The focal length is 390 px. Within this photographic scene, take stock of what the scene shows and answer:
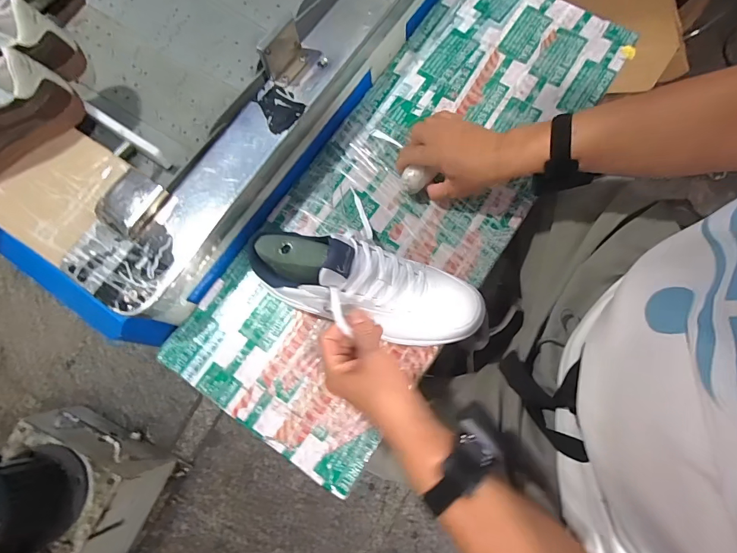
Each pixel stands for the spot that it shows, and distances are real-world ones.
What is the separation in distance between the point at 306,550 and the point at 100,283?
37.81 inches

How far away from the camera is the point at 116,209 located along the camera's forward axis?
50.6cm

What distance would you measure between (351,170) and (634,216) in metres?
0.397

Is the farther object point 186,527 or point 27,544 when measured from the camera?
point 186,527

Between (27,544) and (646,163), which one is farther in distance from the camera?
(27,544)

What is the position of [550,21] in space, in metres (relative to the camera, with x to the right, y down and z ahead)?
(0.302, -0.419, 0.640)

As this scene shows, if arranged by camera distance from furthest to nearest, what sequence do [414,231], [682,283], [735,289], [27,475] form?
[27,475] > [414,231] > [682,283] > [735,289]

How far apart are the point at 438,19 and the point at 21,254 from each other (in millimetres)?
750

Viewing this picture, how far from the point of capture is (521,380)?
0.449 metres

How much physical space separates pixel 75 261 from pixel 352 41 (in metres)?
0.475

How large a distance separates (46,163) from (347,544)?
3.643 feet

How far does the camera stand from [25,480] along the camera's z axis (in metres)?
0.837

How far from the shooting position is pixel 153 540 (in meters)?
1.097

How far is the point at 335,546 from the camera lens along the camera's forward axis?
1068 mm

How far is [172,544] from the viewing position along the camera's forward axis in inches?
43.05

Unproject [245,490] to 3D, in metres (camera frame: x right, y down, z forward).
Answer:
(-0.353, 0.623, 1.120)

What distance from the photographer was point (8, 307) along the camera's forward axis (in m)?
1.335

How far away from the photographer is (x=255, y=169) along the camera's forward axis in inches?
20.94

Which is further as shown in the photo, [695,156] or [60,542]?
[60,542]

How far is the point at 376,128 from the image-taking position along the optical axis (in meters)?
0.606

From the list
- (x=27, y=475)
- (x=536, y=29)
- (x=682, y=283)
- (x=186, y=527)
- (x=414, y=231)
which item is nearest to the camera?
(x=682, y=283)

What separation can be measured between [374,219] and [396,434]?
1.044ft

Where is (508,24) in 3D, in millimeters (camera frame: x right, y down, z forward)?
(233, -415, 645)
